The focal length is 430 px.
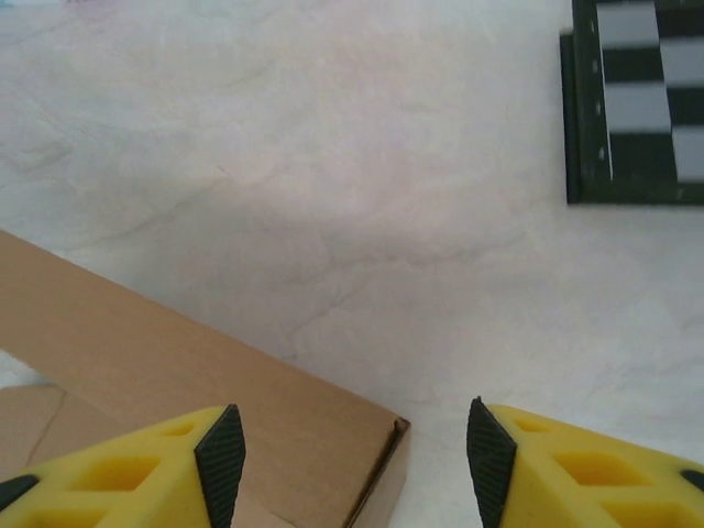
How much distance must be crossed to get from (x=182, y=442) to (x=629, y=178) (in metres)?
0.324

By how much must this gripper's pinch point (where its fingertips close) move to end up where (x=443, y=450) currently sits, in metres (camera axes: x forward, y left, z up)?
(0.197, -0.064, -0.090)

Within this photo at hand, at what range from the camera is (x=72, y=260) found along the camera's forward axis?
0.411 metres

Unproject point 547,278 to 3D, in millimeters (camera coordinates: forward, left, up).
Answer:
(318, -148, -10)

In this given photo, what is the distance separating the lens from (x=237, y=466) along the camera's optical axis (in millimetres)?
92

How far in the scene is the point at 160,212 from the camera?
16.22 inches

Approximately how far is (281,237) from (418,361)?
0.515ft

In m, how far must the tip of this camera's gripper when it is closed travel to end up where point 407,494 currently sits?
0.226

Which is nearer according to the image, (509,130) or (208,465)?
(208,465)

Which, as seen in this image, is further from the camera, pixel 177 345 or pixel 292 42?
pixel 292 42

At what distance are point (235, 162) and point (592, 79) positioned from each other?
310mm

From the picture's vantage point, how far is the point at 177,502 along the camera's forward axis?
63 millimetres

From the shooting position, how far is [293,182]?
0.394m

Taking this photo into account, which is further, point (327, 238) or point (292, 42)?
point (292, 42)

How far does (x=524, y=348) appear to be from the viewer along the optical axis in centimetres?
30.4

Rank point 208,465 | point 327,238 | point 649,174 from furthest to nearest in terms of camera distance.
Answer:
point 327,238, point 649,174, point 208,465

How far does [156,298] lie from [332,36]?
319 millimetres

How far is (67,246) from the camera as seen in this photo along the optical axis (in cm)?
41.8

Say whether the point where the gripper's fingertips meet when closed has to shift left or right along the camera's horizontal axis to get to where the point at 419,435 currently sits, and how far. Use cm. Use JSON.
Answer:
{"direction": "right", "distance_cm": 4.9}

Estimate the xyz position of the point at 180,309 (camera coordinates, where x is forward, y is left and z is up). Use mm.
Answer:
(369, 142, -38)

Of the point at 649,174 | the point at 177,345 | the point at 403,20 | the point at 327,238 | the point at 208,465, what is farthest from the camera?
the point at 403,20

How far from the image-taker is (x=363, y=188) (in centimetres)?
37.8

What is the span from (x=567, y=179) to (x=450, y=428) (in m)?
0.213

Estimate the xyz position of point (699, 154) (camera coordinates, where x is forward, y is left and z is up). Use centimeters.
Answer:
(28.9, -23.8, 7.5)

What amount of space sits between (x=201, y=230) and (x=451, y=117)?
0.815ft

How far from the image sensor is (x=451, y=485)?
11.05 inches

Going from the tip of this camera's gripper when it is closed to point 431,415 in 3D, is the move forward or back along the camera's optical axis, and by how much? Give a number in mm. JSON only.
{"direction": "forward", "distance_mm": 207}
